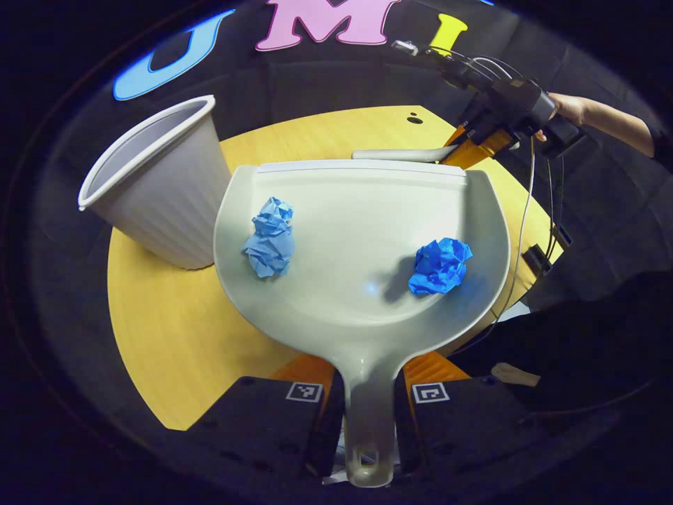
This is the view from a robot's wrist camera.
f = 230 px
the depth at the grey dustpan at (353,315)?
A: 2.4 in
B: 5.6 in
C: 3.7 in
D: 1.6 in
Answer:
B
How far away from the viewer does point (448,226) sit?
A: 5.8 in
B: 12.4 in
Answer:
A
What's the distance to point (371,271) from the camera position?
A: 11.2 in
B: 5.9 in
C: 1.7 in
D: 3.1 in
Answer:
B
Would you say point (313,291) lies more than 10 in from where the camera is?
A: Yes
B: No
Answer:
B
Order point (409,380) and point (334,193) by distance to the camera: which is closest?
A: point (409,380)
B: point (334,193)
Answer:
A
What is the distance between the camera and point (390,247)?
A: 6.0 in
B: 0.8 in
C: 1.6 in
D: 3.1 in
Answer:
A
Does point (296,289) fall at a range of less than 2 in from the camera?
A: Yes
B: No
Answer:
B
